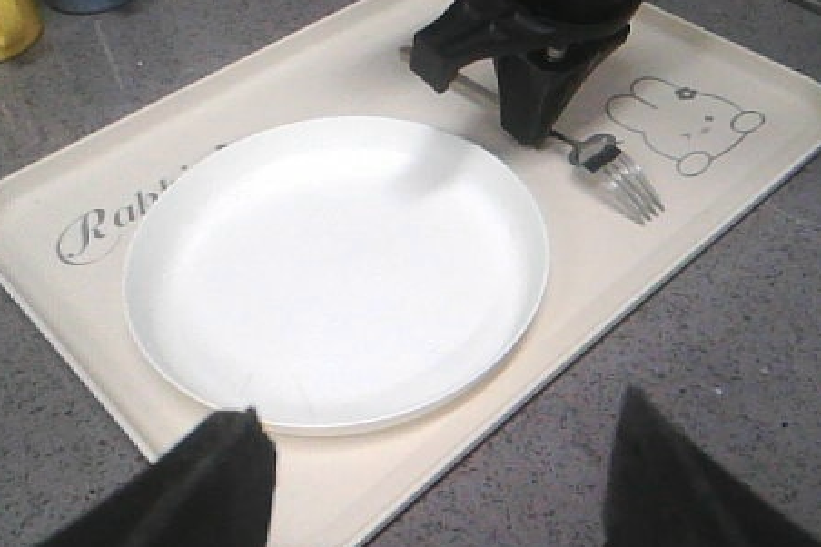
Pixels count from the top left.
Query: I need the width of the white plate. In cm, please. Round it. Just the number.
Result: 18
Query: I want to know how far the tray is from the camera. In cm, please. Round it. Just the number.
Result: 47
